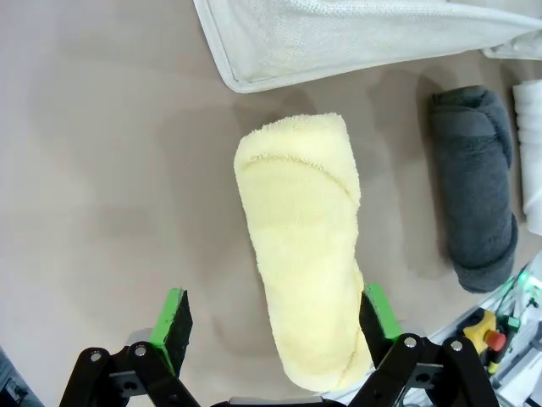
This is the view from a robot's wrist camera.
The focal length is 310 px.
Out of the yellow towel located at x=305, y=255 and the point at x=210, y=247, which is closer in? yellow towel located at x=305, y=255
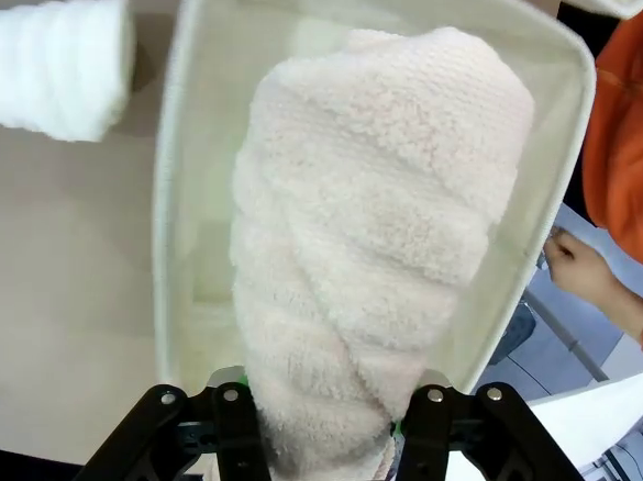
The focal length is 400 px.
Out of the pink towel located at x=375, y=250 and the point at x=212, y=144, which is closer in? pink towel located at x=375, y=250
